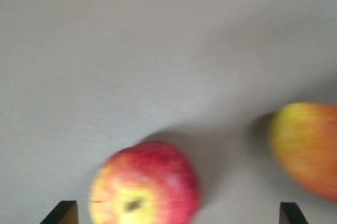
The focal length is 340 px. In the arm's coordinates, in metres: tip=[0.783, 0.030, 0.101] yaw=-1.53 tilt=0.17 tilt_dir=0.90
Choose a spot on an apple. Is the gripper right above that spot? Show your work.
Apple: pixel (147, 198)
Going straight down, the gripper lands at: (195, 190)
Offset right in the picture ≈ -0.027 m
Offset up in the picture ≈ -0.002 m
Picture right, in the arm's axes = (cos(yaw), sin(yaw)) = (cos(-1.53), sin(-1.53)) = (0.041, -0.999)
Picture up, in the arm's axes = (-sin(yaw), cos(yaw)) = (0.999, 0.041)
Move = offset right × picture right + offset up × picture up = -0.027 × (0.041, -0.999) + (-0.002) × (0.999, 0.041) = (-0.003, 0.027) m
New position = tip + move = (0.783, 0.030) + (-0.003, 0.027) = (0.780, 0.057) m
Length of the move = √((-0.003)² + 0.027²) = 0.027 m
Lined up (within 0.02 m)? 0.027 ≥ 0.02, so no
